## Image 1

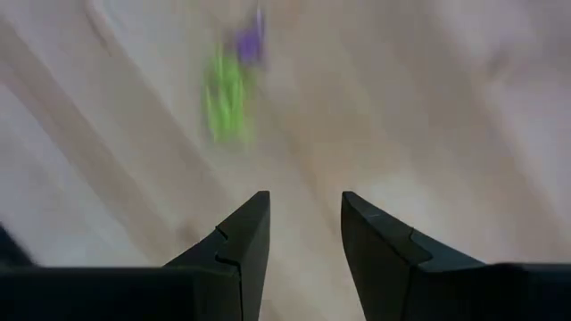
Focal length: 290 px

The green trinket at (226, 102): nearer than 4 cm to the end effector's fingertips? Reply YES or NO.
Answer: NO
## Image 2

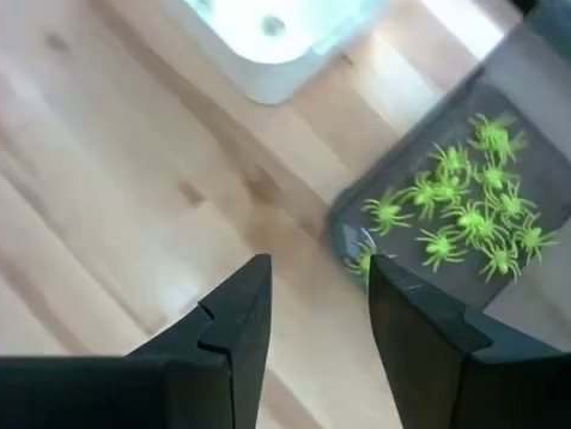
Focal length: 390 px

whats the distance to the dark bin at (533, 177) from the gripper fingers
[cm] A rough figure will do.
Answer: Around 24 cm
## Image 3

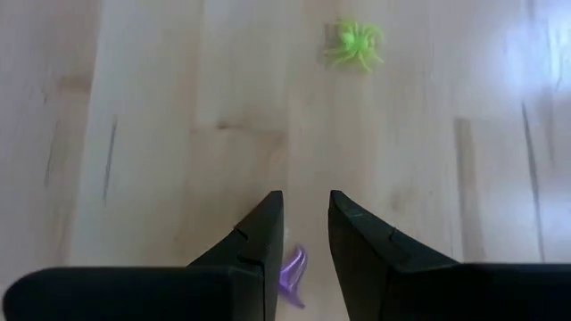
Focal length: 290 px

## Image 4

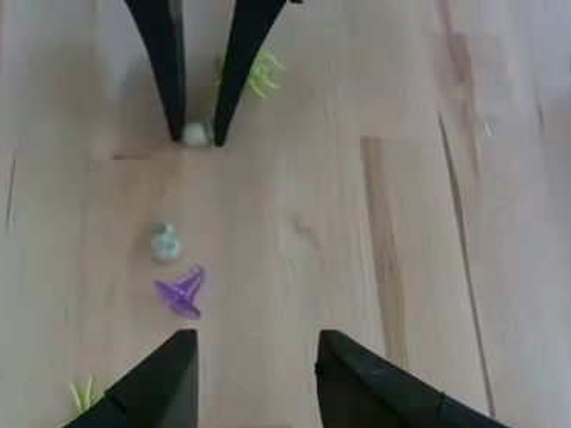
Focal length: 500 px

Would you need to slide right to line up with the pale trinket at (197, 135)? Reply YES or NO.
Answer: NO
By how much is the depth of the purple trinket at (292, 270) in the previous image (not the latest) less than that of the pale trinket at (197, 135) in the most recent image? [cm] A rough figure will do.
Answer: 11 cm
